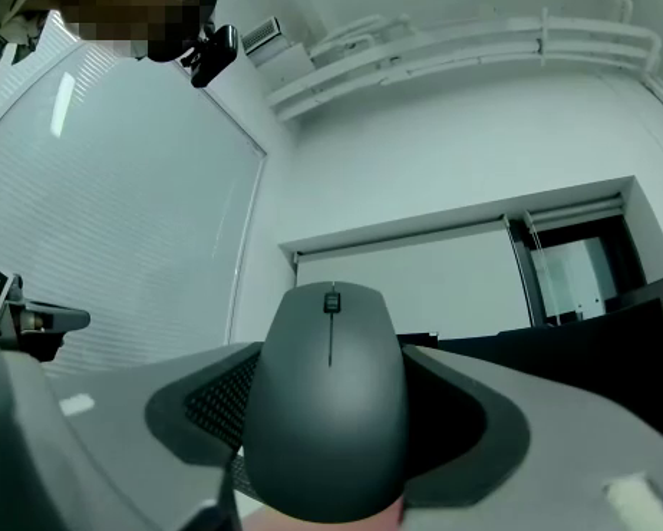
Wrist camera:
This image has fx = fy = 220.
[INFO] deeper of the spot at pixel (481, 142) and the spot at pixel (306, 193): The spot at pixel (306, 193)
[INFO] the spot at pixel (461, 316) distance to camera: 0.91 metres
[INFO] estimated depth of the spot at pixel (247, 214): 1.17 metres
[INFO] distance between the spot at pixel (472, 306) and the spot at pixel (307, 46): 2.06 metres
[INFO] the spot at pixel (472, 306) distance from lens: 0.90 metres
